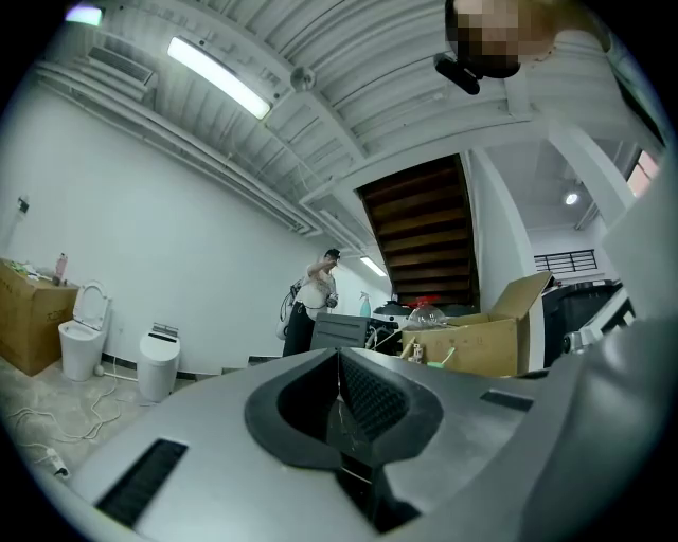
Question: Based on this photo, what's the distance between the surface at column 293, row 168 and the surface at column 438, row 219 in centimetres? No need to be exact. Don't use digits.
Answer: two hundred three centimetres

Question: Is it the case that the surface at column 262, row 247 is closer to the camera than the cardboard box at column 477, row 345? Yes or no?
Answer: no

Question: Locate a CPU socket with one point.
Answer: CPU socket not found

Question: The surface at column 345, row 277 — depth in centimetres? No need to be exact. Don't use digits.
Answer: three hundred ninety-seven centimetres

